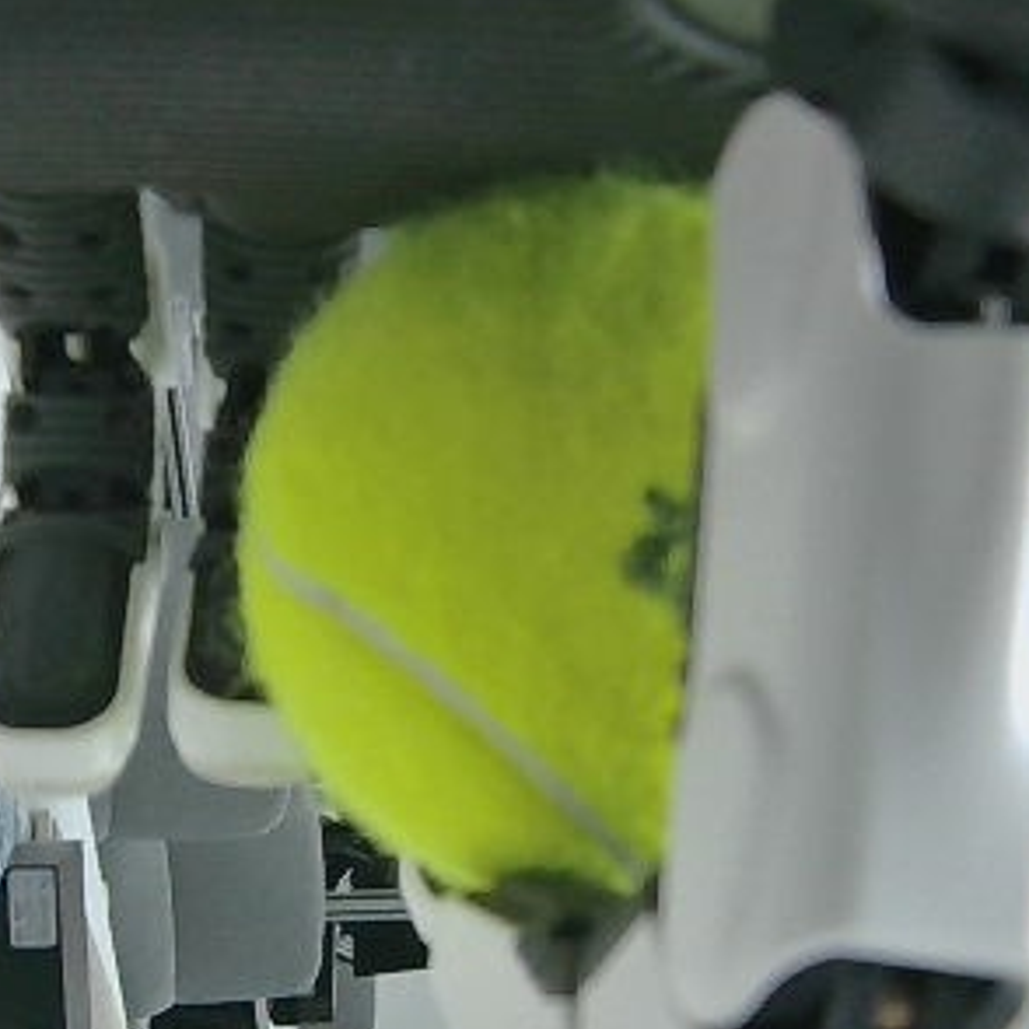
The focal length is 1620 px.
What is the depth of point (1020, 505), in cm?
7.6
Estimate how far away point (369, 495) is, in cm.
11.4
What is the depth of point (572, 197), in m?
0.109
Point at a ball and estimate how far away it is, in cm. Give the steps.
Pixel: (470, 495)
Endpoints: (446, 885), (489, 197)
Apparent size = sqrt((489 - 446)**2 + (885 - 197)**2) = 689 px
True size ~ 4.9 cm
Depth = focal length * true size / apparent size = 1620 * 4.9 / 689 = 11.5 cm
